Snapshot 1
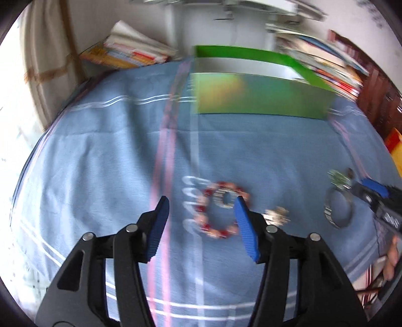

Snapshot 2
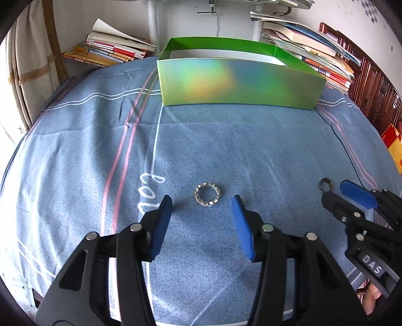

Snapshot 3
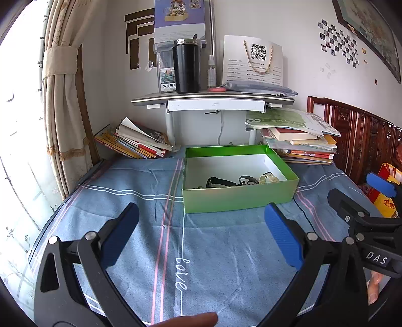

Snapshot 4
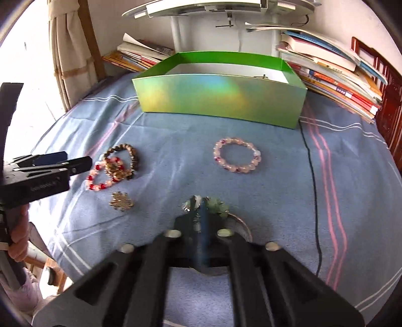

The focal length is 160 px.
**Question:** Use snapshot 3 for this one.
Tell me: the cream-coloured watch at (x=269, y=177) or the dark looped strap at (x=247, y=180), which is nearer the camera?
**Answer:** The cream-coloured watch is closest.

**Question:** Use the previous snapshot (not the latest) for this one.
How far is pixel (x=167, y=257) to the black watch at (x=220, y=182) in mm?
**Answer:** It's about 245 mm.

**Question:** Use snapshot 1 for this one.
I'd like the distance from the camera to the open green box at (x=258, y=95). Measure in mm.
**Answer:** Approximately 215 mm.

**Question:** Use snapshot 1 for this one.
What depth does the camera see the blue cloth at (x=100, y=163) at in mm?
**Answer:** It's 188 mm away.

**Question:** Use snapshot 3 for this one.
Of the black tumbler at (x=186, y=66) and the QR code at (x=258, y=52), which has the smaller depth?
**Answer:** The closer one is the black tumbler.

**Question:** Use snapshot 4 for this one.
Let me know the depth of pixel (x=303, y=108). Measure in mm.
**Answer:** Somewhere near 243 mm.

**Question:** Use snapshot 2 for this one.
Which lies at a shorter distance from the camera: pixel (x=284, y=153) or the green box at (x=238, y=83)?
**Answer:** That's pixel (x=284, y=153).

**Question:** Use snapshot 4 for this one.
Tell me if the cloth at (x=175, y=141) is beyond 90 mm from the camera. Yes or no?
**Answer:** yes

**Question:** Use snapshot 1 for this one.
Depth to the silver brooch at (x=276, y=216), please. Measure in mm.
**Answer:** Approximately 140 mm.

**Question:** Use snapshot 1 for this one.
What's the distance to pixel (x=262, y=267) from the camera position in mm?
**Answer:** Pixel (x=262, y=267) sits about 113 mm away.

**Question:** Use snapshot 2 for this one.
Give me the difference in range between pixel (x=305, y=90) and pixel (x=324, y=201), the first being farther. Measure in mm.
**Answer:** 82 mm farther.

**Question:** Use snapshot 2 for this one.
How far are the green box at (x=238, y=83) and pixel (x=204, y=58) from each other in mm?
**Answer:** 59 mm

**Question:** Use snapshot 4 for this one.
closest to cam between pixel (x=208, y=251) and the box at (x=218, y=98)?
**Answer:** Pixel (x=208, y=251) is nearer.

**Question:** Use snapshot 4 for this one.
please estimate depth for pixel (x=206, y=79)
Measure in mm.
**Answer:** Its depth is about 192 mm.

